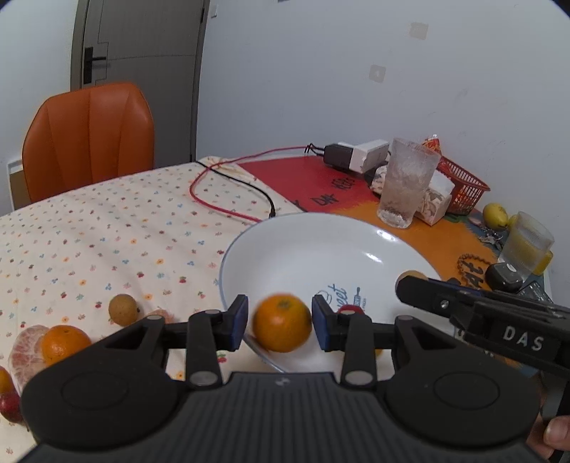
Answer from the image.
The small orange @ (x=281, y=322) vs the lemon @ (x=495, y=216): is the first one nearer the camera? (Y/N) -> Y
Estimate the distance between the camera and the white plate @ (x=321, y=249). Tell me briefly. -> Looks like 283 mm.
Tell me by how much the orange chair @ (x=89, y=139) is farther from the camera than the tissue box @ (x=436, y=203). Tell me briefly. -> Around 284 mm, I think.
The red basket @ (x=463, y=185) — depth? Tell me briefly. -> Estimated at 435 mm.
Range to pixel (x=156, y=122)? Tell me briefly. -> Approximately 1551 mm.
